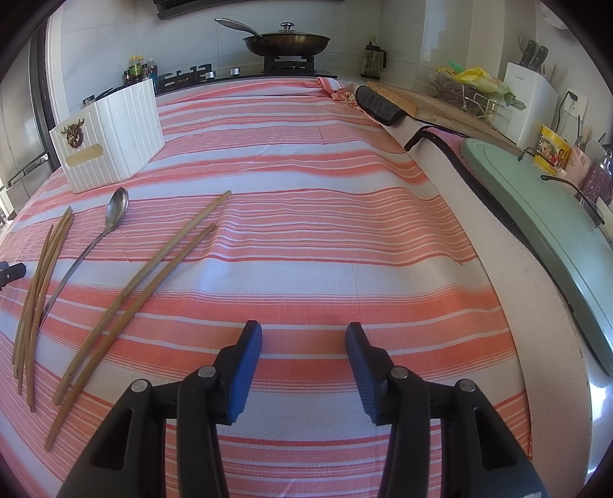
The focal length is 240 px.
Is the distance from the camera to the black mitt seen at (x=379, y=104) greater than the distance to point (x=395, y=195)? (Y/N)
Y
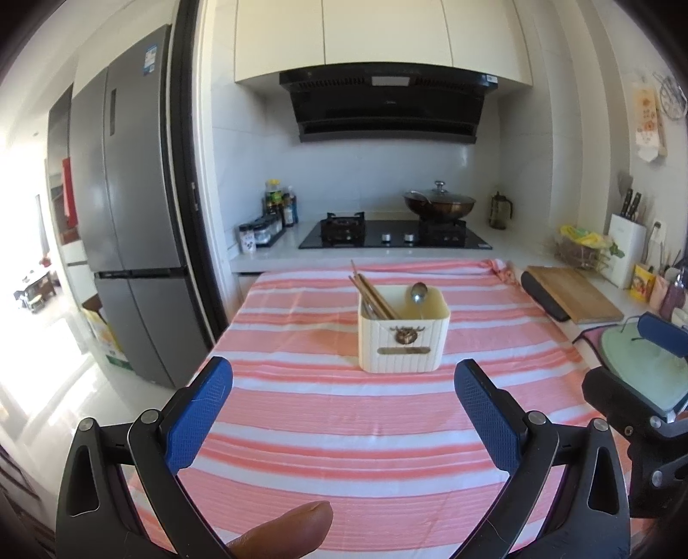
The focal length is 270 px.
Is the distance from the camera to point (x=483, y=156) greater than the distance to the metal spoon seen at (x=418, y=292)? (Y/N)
Y
